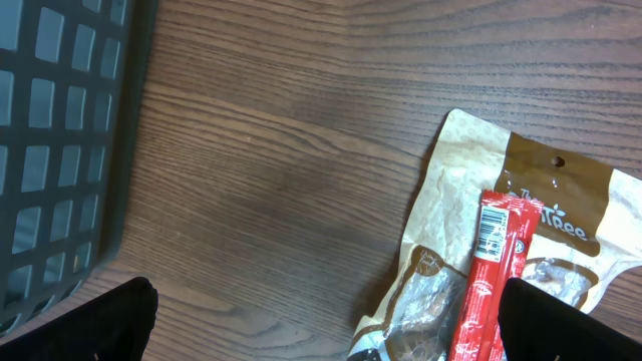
To be in line with the packet seen at (585, 250), the fingertips should slide 16.7 cm to the right.
Counting only the direction the gripper points, the packet seen at (585, 250) is ahead of the jaw tips by 9.3 cm.
